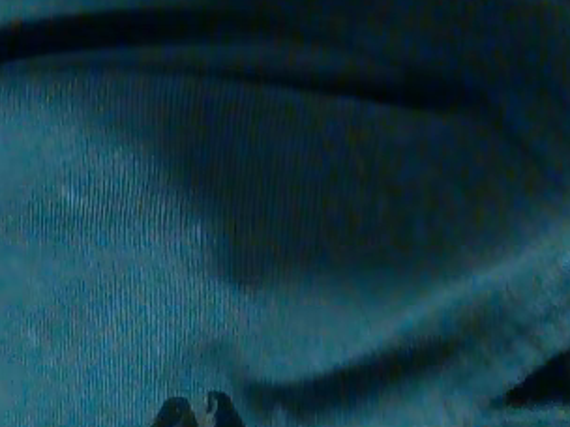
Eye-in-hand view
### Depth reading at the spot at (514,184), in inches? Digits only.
4.6

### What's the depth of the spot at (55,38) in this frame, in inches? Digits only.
4.7

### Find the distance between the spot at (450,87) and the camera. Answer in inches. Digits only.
4.6

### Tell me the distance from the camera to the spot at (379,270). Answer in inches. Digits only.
4.7

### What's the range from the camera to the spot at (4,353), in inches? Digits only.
5.3

